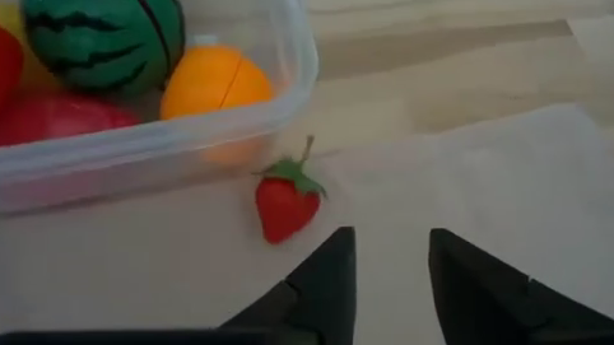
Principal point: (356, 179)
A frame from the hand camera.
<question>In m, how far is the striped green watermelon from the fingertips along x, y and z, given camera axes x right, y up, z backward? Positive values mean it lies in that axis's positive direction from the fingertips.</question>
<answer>[-0.105, 0.078, -0.043]</answer>
